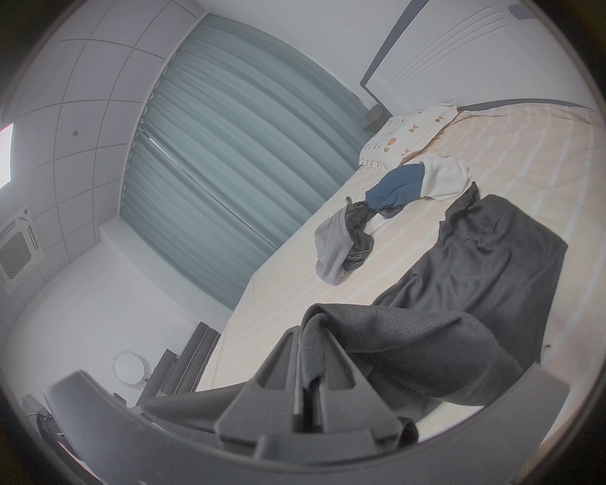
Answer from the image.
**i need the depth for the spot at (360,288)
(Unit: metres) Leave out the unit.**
0.38

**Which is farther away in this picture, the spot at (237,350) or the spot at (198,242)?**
spot at (198,242)

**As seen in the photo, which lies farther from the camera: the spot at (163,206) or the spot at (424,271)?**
spot at (163,206)

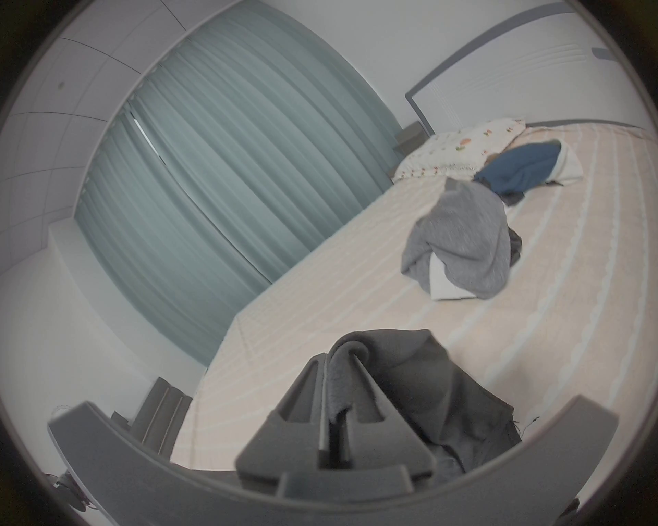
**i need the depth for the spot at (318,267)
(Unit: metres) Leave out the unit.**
0.82

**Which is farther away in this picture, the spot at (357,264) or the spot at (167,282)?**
spot at (167,282)

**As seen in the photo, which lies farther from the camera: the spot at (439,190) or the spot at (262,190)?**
spot at (262,190)

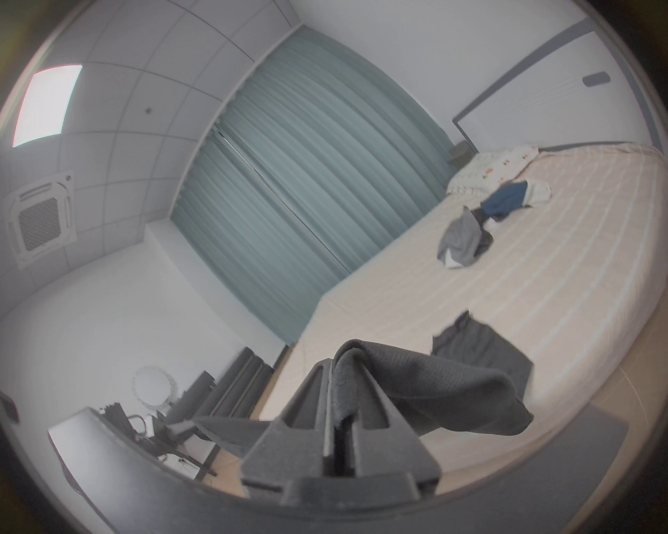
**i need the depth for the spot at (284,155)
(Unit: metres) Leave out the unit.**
1.68

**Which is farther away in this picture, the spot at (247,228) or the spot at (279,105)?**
spot at (247,228)

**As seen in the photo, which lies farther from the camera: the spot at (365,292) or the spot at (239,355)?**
spot at (239,355)

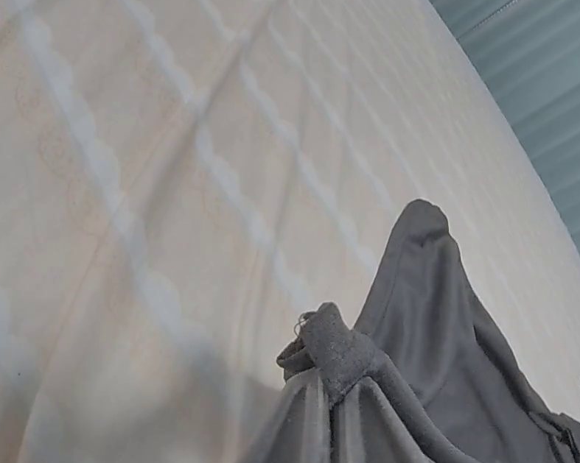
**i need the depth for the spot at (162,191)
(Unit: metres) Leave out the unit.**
0.19

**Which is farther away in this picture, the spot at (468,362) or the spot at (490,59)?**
spot at (490,59)

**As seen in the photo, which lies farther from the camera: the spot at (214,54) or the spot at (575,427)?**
spot at (575,427)

